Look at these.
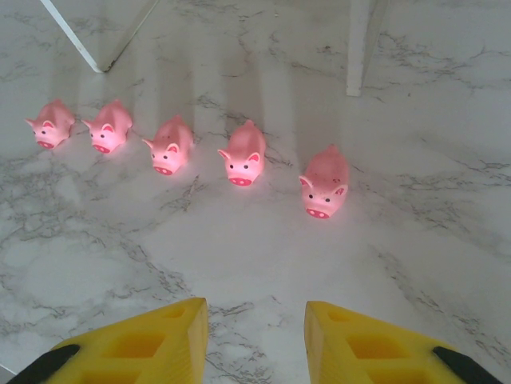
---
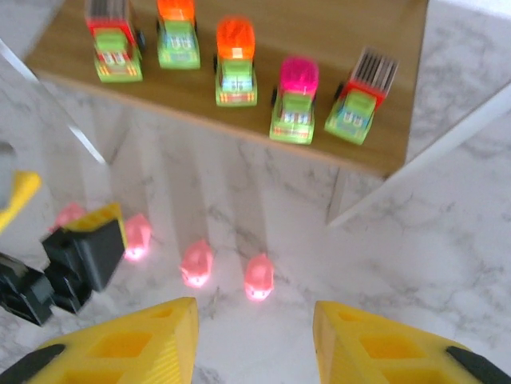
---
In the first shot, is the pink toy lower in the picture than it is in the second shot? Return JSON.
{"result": "no"}
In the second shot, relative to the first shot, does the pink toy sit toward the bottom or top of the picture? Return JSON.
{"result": "bottom"}
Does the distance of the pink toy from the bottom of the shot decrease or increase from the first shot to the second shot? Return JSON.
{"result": "decrease"}
